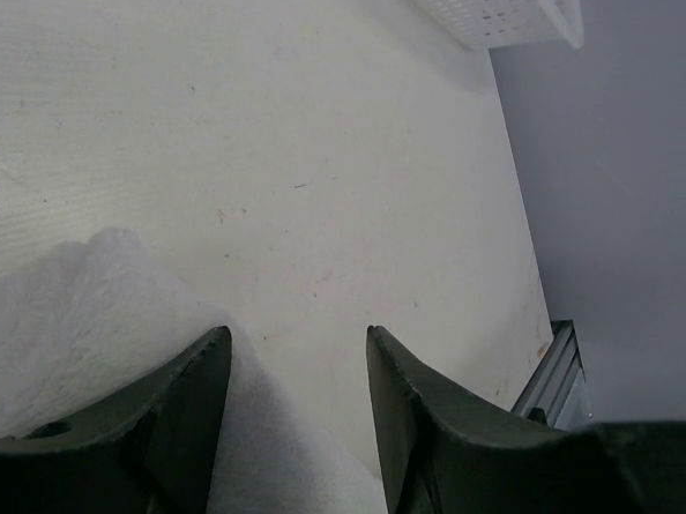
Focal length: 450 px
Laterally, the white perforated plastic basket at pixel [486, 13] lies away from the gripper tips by 15.7 cm right.
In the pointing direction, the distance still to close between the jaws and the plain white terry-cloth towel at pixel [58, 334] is 0.7 cm.
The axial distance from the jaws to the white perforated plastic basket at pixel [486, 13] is 35.2 cm.
